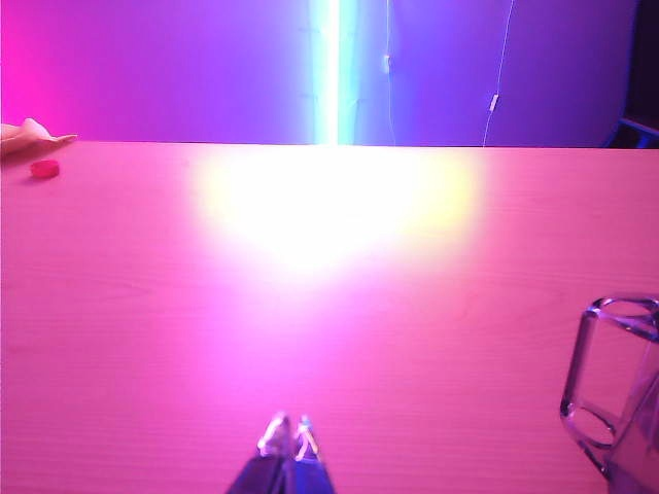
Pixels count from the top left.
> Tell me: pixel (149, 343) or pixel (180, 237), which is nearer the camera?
Pixel (149, 343).
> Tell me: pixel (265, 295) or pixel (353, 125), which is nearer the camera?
Pixel (265, 295).
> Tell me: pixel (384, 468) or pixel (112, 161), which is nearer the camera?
Pixel (384, 468).
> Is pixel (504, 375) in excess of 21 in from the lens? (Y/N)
N.
